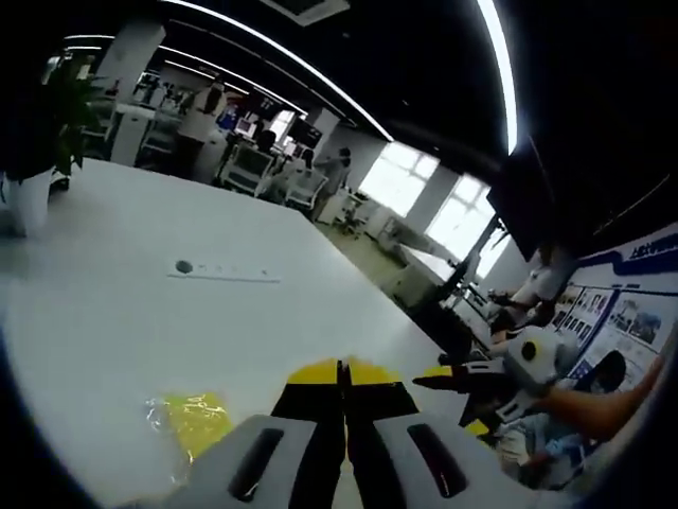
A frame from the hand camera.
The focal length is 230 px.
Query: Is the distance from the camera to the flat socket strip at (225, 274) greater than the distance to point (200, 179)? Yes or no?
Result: No.
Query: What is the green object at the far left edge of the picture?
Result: It is a leafy plant in a white pot.
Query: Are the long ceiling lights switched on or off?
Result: Switched on
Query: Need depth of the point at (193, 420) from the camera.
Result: I'd say 0.15 meters.
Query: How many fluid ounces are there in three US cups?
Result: There are 24 US fluid ounces in three US cups.
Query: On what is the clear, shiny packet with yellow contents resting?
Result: On the white table
